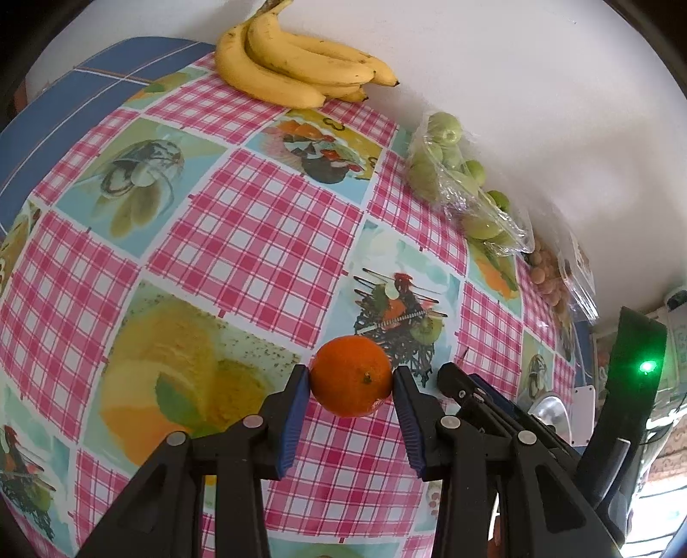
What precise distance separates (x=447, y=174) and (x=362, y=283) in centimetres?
13.1

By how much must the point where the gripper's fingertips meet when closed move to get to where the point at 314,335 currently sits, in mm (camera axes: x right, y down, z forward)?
(-22, -13, 40)

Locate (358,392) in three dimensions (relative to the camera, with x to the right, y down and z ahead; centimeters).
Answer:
(0.4, 4.0, 11.1)

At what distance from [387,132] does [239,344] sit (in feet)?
1.01

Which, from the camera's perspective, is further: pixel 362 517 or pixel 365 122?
pixel 365 122

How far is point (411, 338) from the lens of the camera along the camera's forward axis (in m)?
0.21

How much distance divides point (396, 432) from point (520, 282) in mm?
298

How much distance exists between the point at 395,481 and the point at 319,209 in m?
0.22

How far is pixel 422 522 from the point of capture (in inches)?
6.28

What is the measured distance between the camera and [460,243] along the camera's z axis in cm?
27.2

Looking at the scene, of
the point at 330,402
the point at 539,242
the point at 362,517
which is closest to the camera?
the point at 330,402

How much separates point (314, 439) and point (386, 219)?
0.618 feet

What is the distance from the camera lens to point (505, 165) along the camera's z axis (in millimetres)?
314

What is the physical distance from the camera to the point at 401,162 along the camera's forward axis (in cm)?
28.1

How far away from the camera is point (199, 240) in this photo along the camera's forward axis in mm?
152

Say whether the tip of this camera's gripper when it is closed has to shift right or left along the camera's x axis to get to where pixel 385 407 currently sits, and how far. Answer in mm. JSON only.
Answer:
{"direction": "right", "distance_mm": 27}

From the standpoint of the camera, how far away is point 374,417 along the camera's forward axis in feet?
0.56

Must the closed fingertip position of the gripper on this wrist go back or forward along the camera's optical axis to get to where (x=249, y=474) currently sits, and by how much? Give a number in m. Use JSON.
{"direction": "back", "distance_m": 0.077}

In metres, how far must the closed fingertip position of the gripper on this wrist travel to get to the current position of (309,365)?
0.04

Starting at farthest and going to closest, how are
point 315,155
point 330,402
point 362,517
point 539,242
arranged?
point 539,242 > point 315,155 > point 362,517 > point 330,402

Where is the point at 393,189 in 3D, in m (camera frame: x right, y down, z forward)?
(0.046, -0.115, 0.250)

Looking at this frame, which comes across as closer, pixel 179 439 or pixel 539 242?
pixel 179 439

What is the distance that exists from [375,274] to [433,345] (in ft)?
0.26

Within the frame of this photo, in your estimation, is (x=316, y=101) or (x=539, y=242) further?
(x=539, y=242)

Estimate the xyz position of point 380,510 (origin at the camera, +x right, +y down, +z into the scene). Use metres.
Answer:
(0.024, 0.155, 0.150)

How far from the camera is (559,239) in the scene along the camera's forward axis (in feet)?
0.99

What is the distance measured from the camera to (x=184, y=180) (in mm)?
156
